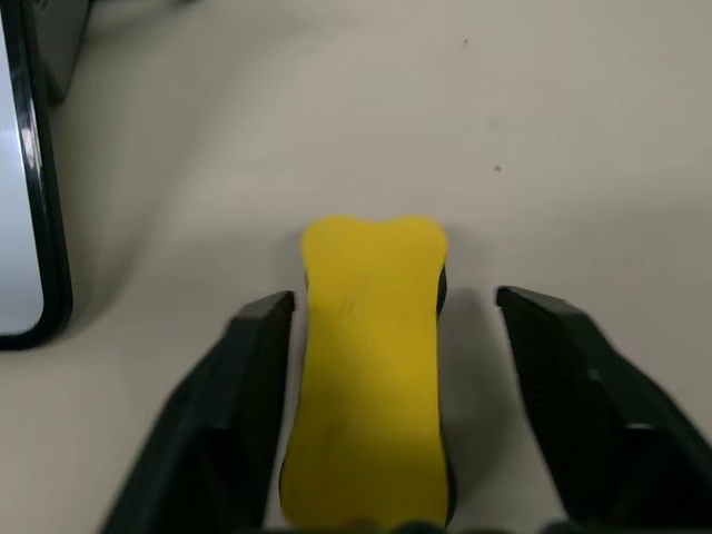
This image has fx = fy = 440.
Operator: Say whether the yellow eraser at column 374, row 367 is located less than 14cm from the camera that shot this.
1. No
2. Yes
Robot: 2. Yes
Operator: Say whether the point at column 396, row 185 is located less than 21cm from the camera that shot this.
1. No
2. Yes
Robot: 2. Yes
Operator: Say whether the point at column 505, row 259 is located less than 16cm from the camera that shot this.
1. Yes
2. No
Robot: 1. Yes
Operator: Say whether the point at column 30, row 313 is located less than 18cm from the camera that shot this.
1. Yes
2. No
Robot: 1. Yes
